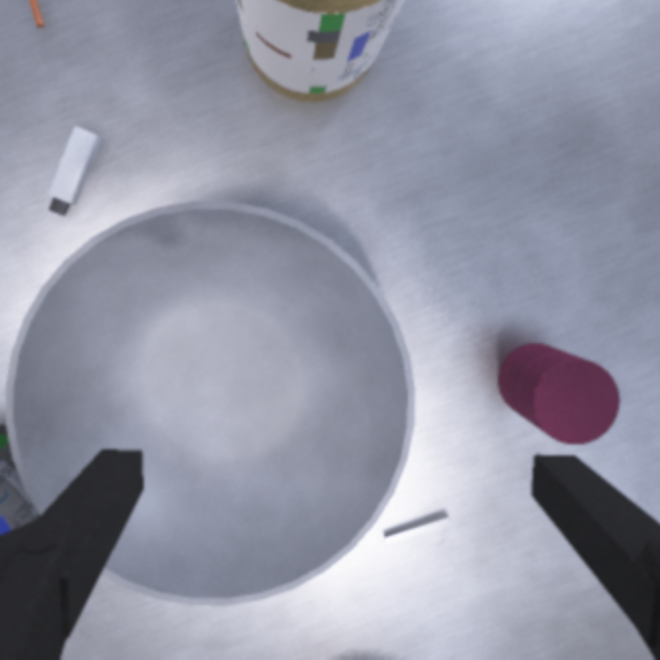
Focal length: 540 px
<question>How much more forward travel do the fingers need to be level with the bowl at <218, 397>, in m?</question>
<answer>roughly 0.137 meters</answer>
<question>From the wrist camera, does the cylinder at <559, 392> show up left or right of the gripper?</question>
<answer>right</answer>
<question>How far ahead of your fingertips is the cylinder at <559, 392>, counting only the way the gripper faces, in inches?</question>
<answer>roughly 4.2 inches</answer>
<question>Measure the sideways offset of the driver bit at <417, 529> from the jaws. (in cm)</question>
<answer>5.0 centimeters right</answer>
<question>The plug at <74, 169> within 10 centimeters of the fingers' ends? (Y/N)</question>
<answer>N</answer>
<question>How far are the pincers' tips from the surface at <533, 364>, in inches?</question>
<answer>roughly 6.0 inches</answer>
